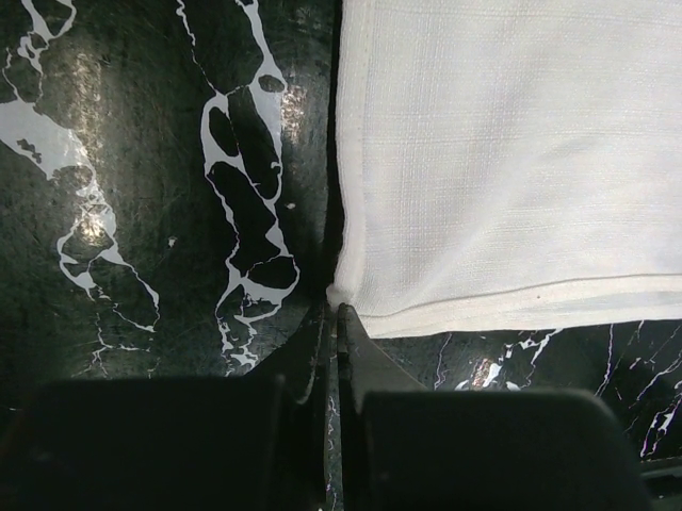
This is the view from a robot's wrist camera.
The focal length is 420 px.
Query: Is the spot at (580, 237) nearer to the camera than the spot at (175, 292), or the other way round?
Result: The spot at (175, 292)
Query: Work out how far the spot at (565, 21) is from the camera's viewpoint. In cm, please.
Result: 13.8 cm
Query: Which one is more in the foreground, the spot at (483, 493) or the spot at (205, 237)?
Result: The spot at (483, 493)
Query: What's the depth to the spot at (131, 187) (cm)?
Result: 12.1 cm
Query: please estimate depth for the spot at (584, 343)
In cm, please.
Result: 21.4 cm
